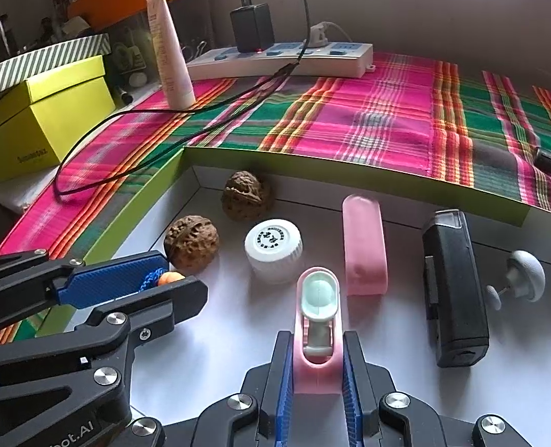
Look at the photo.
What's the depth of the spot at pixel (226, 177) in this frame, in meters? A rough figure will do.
~0.20 m
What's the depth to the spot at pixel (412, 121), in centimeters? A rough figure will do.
~24 cm
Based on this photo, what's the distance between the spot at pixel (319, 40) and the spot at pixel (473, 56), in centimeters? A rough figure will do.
~25 cm
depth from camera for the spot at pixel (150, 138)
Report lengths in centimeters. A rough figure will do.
~30 cm
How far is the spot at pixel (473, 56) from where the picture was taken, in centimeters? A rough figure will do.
~37 cm
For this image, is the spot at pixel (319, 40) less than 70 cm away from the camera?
yep
